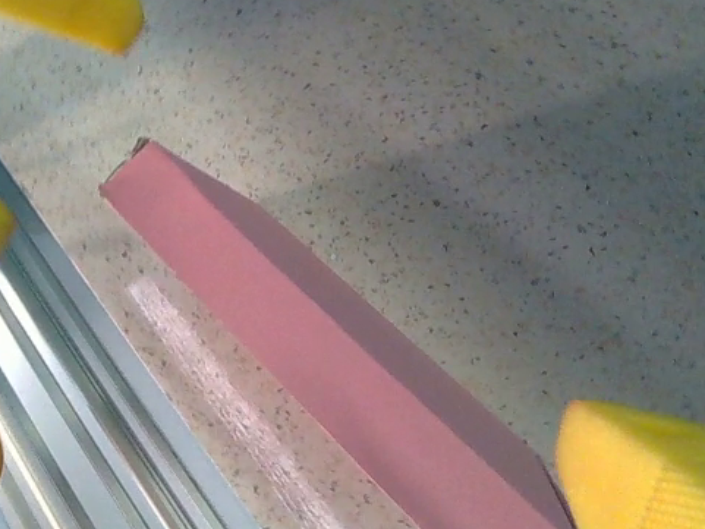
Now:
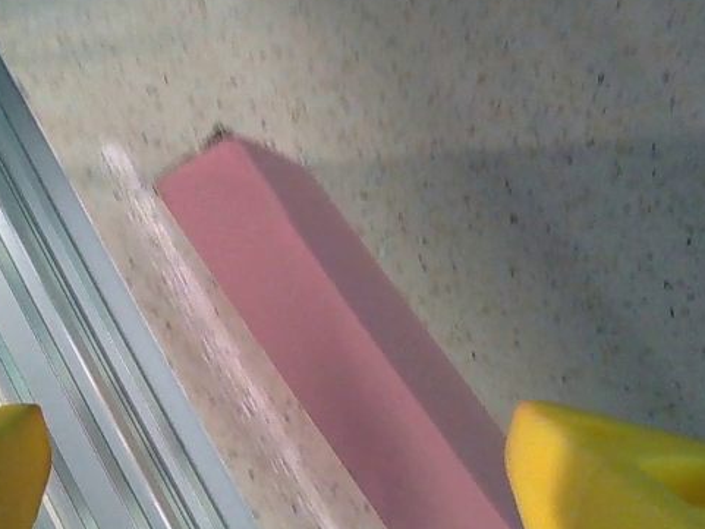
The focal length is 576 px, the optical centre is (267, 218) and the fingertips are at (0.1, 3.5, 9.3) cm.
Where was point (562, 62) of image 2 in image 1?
[444, 70]
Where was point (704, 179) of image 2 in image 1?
[584, 134]
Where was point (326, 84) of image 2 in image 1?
[262, 130]
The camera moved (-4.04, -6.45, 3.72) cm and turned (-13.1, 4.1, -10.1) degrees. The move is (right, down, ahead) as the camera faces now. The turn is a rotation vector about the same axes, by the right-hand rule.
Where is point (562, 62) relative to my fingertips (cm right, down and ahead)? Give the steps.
Same point in image 1: (444, 70)
Lens distortion: small
Corrected for the turn = (444, 70) rotated by (13.1, -4.1, 10.1) degrees = (449, -43)
Shift in x = 449 - 562 = -113 px
Pixels from centre = 449 - 267 = 182 px
Depth = (focal length * move right - pixels from centre * move ahead) / shift = (576 * (-4.04) - 182 * 3.72) / (-113) = (-2327.04 - 677.04) / (-113) = -3004.08 / (-113) = 26.6 cm
Right of the camera ~ 13.8 cm
Down from the camera ~ -7.3 cm
Offset = (right, down, depth) - fingertips = (13.8, -7.3, 26.6) - (0.1, 3.5, 9.3) = (13.7, -10.8, 17.3) cm
Between the fingers? no
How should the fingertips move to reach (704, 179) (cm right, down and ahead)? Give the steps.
Same point in image 1: (584, 134)
Lens distortion: small
Corrected for the turn = (584, 134) rotated by (13.1, -4.1, 10.1) degrees = (568, 55)
Shift in x = 568 - 704 = -136 px
Pixels from centre = 568 - 267 = 301 px
Depth = (focal length * move right - pixels from centre * move ahead) / shift = (576 * (-4.04) - 301 * 3.72) / (-136) = (-2327.04 - 1119.72) / (-136) = -3446.76 / (-136) = 25.3 cm
Right of the camera ~ 19.4 cm
Down from the camera ~ -1.7 cm
Offset = (right, down, depth) - fingertips = (19.4, -1.7, 25.3) - (0.1, 3.5, 9.3) = (19.3, -5.2, 16.0) cm
Between the fingers? no
